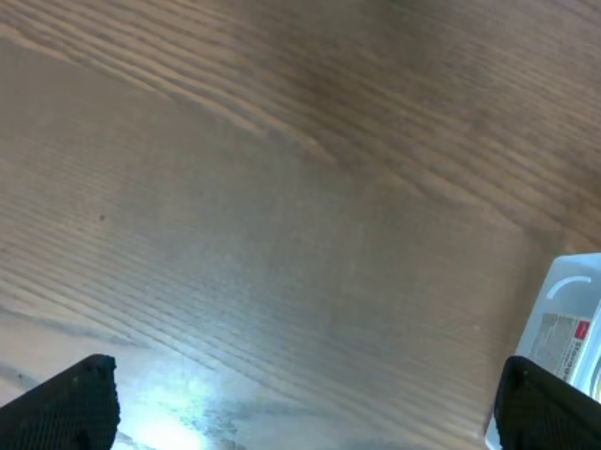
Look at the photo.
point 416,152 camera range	37.6cm.
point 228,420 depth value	35.7cm.
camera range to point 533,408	8.1cm.
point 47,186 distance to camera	35.3cm.
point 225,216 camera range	36.3cm.
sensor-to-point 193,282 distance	35.9cm.
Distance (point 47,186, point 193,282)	13.1cm.
